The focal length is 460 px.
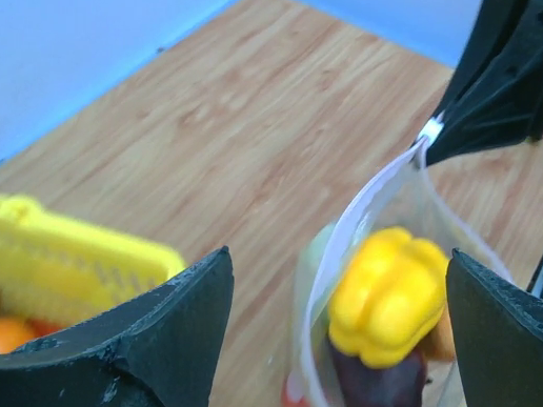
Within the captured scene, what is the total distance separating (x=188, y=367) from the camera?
0.109 metres

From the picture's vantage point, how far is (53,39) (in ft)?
2.333

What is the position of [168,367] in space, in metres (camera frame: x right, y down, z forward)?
(-0.020, 0.033, 0.096)

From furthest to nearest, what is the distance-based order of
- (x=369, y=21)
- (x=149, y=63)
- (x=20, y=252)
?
(x=369, y=21) → (x=149, y=63) → (x=20, y=252)

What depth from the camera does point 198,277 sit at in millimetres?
118

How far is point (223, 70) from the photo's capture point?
2.636ft

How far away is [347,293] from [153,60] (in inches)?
27.11

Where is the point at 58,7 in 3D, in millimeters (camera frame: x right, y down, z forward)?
(-297, -278, 695)

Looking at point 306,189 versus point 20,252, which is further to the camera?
point 306,189

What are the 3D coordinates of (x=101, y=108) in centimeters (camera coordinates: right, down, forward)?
(-26.6, -15.1, 77.1)

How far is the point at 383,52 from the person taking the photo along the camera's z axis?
804 mm

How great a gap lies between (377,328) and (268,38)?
707mm

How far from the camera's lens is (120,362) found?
0.248 ft

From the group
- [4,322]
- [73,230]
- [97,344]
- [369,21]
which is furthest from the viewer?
[369,21]

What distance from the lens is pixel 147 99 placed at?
775 millimetres

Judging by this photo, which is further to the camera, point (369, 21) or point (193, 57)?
point (369, 21)

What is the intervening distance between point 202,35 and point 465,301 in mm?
836

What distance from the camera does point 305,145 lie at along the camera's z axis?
69.4 centimetres

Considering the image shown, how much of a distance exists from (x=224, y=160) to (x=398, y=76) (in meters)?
0.335

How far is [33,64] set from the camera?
27.90 inches

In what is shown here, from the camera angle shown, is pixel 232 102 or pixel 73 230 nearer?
pixel 73 230

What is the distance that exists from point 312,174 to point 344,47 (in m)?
0.297

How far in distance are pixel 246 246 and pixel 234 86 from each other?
1.006 ft
